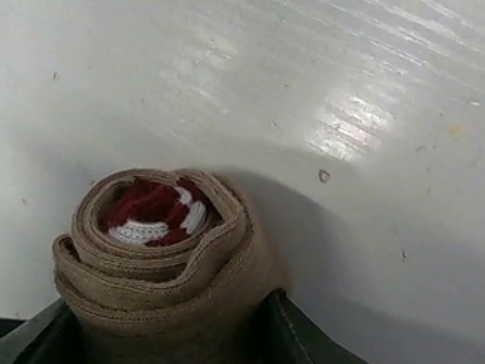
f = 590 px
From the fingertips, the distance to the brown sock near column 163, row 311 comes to 3.2 cm.
